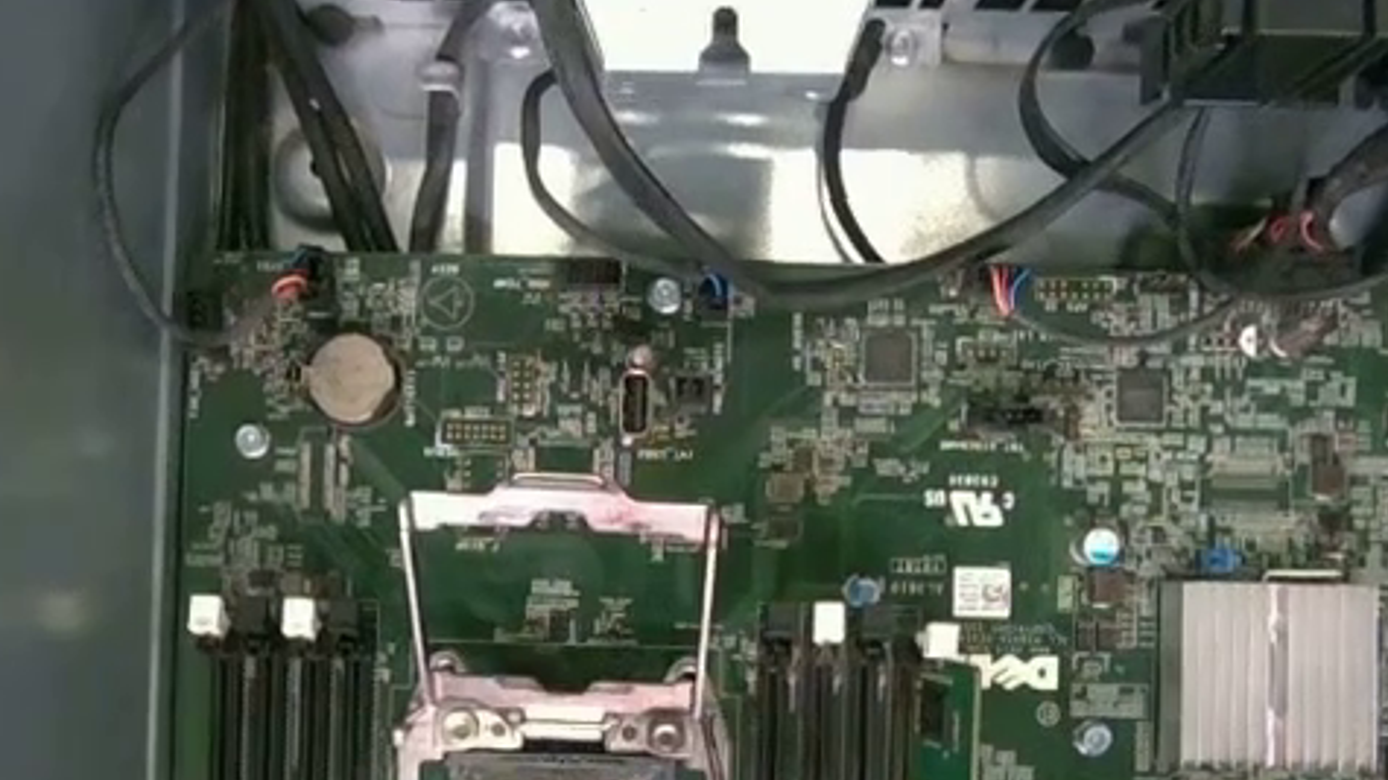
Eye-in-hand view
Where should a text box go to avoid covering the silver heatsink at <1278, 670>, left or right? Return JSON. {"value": "left"}
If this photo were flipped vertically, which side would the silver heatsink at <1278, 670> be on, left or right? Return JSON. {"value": "right"}
